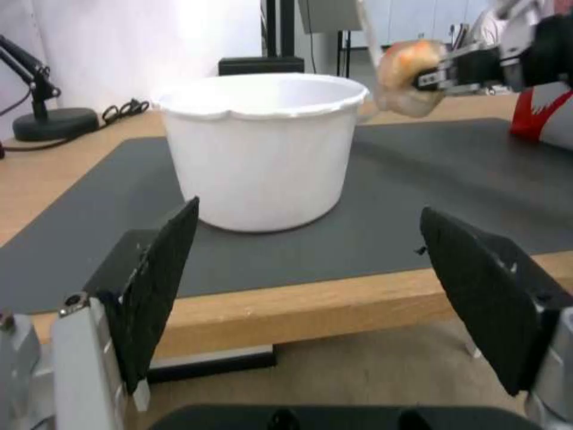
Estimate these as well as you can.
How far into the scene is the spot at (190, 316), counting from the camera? The camera is 21.5 centimeters from the spot at (190, 316).
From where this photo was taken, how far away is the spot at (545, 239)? 27.4 centimeters or so.
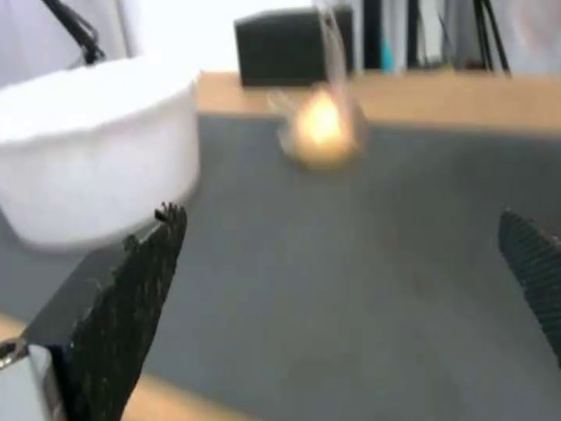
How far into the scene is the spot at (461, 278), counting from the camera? The camera is 26.3 centimeters from the spot at (461, 278).
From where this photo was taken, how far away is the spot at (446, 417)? 19.1 centimeters or so.
